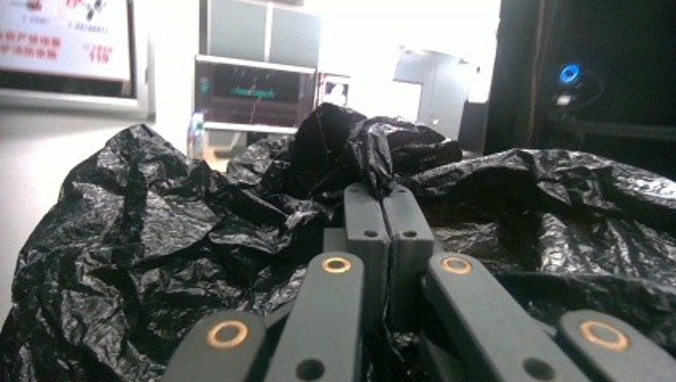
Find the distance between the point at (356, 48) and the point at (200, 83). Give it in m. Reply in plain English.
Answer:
About 1.33 m.
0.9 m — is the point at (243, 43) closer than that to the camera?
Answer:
Nope
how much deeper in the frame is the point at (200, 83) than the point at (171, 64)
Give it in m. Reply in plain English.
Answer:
About 0.41 m.
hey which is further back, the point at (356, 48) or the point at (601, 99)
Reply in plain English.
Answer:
the point at (356, 48)
